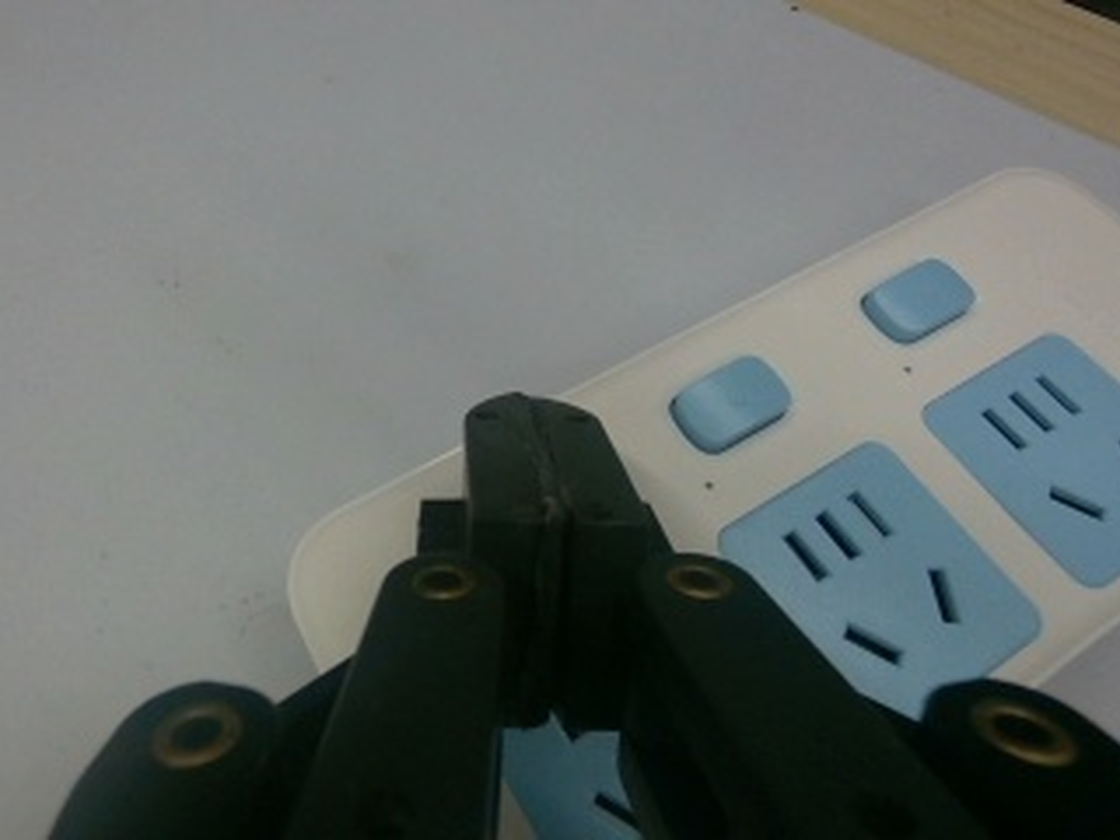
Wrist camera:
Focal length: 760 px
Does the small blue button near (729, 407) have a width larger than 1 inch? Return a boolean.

False

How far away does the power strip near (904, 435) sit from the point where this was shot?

4.6 inches

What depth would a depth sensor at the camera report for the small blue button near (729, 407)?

4.6 inches

